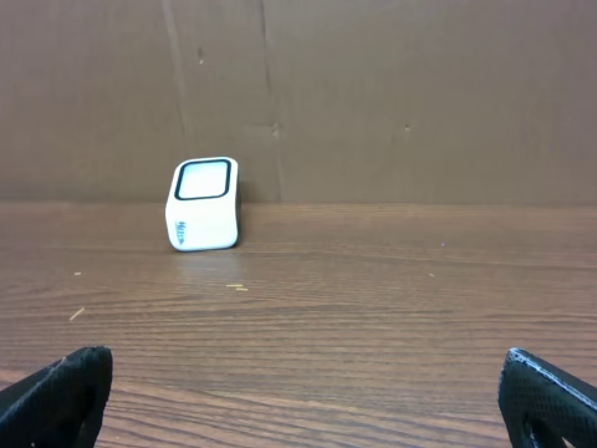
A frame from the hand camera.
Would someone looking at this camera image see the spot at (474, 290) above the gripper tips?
Yes.
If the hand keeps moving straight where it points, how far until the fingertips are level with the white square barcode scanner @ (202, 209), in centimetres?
40.1 centimetres forward.
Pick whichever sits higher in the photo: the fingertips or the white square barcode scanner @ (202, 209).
In the photo, the white square barcode scanner @ (202, 209) appears higher than the fingertips.
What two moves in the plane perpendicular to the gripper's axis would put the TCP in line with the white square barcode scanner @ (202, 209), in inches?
Move the gripper 5.1 inches left and 5.0 inches down.
